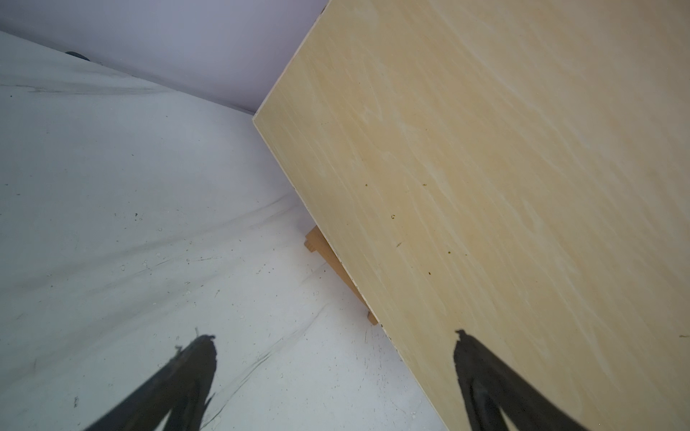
Estimate how far the board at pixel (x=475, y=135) sits to the left or right of the gripper tips.
Answer: right: 10.2 centimeters
Teleop check — nudging the hand 5.3 centimeters forward, would it still be short of the board?
Answer: yes
vertical offset of the board from the tool axis in the gripper frame?
Answer: up: 5.4 centimeters
